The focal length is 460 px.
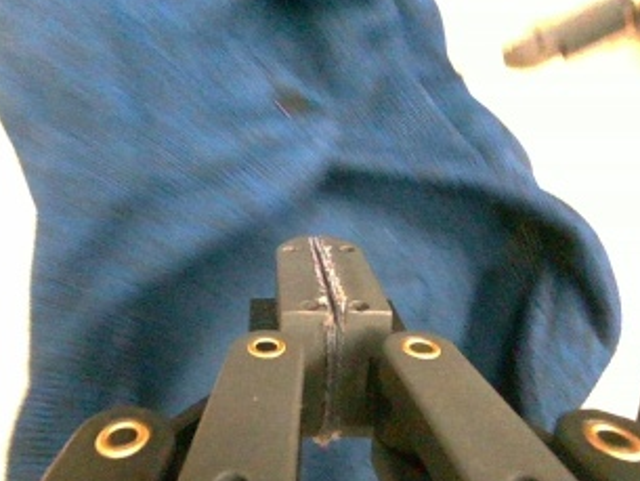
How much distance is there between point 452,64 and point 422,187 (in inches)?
2.70

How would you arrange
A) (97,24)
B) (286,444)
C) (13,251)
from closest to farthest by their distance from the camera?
1. (286,444)
2. (13,251)
3. (97,24)

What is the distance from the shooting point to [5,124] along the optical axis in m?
0.161

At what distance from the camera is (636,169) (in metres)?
0.245

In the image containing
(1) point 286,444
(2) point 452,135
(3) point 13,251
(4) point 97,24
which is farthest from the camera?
(2) point 452,135

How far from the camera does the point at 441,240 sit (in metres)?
0.203

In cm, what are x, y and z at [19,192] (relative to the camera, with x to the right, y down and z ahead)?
(-11.1, -1.8, 15.7)

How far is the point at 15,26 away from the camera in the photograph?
17.1 centimetres

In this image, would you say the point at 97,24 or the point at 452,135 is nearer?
the point at 97,24

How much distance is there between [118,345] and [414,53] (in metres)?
0.182

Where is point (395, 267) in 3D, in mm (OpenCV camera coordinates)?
(31, 11, 195)

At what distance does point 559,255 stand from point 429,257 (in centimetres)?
5.4

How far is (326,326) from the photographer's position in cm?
7.9

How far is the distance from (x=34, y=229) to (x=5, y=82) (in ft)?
0.200

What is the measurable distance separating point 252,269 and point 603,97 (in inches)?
8.11

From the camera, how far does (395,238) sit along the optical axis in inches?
7.82

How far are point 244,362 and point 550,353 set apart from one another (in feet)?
0.537

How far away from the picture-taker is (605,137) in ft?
0.802

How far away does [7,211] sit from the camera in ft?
0.507

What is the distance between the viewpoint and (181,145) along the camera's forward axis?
0.178m

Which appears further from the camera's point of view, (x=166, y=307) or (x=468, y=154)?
(x=468, y=154)

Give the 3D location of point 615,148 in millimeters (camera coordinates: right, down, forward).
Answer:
(148, -46, 244)

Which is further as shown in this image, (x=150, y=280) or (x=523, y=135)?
(x=523, y=135)
